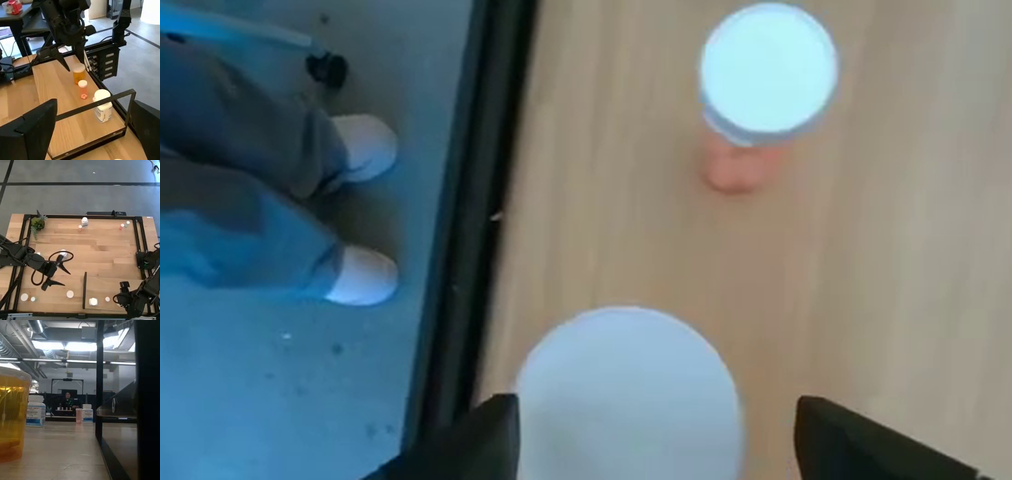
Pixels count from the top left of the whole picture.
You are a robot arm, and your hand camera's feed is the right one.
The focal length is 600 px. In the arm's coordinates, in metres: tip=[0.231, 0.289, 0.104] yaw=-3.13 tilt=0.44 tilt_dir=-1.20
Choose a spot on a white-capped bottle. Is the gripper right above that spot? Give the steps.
White-capped bottle: pixel (768, 74)
Where the gripper would land: (667, 417)
Error right in the picture ≈ 0.019 m
Error up in the picture ≈ 0.066 m
Picture right, in the arm's axes = (cos(yaw), sin(yaw)) = (cos(-3.13), sin(-3.13)) = (-1.000, -0.012)
Picture up, in the arm's axes = (-sin(yaw), cos(yaw)) = (0.012, -1.000)
Move = error right × picture right + error up × picture up = 0.019 × (-1.000, -0.012) + 0.066 × (0.012, -1.000) = (-0.018, -0.066) m
Target = tip + move = (0.231, 0.289) + (-0.018, -0.066) = (0.213, 0.223) m
Length of the move = √((-0.018)² + (-0.066)²) = 0.068 m
Lined up (within 0.02 m)? 0.068 ≥ 0.02, so no
